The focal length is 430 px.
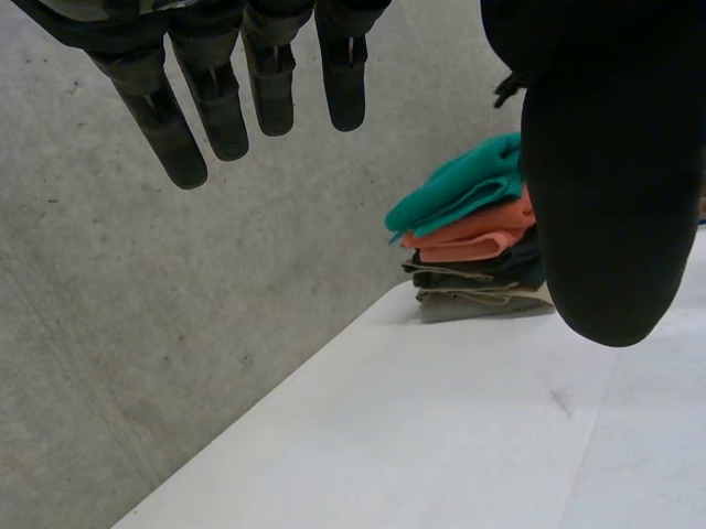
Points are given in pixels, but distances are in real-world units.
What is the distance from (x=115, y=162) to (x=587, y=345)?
2.268ft

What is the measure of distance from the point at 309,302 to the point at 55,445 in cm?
46.0

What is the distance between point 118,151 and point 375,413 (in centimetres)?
54.1

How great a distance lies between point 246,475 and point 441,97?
118.5 centimetres

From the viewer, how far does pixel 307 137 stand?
0.93 m

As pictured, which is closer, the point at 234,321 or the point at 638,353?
the point at 638,353

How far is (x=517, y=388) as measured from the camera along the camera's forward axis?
1.527 feet

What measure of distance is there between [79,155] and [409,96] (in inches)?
34.20

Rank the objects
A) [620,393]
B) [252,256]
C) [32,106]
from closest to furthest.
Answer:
[620,393], [32,106], [252,256]

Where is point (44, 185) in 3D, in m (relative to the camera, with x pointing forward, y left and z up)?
(0.584, 0.421, 0.113)

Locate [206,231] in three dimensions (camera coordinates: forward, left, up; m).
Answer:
(0.738, 0.251, 0.062)

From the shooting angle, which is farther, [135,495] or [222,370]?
[222,370]

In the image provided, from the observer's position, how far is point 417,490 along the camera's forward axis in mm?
388

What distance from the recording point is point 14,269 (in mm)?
549

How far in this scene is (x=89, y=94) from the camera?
0.64 meters

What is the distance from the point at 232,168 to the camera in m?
0.79

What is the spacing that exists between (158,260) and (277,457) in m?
0.35

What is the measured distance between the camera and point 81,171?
2.024 feet

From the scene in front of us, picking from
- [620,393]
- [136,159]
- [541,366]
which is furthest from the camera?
[136,159]

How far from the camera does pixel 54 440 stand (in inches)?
21.68

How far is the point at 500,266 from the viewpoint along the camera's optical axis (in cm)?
58.8

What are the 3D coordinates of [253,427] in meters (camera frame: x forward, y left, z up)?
(0.665, 0.155, -0.245)

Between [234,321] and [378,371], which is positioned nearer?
[378,371]
